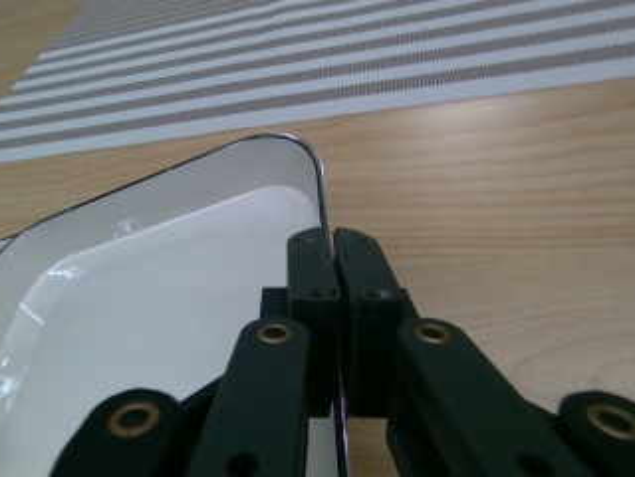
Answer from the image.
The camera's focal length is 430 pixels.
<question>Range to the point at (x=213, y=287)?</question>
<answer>16.1 cm</answer>
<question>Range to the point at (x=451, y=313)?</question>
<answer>14.6 cm</answer>
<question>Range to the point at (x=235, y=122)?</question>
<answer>23.9 cm</answer>
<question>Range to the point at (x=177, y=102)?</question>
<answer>26.6 cm</answer>
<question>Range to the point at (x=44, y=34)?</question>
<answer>39.8 cm</answer>
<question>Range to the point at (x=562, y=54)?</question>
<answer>21.6 cm</answer>
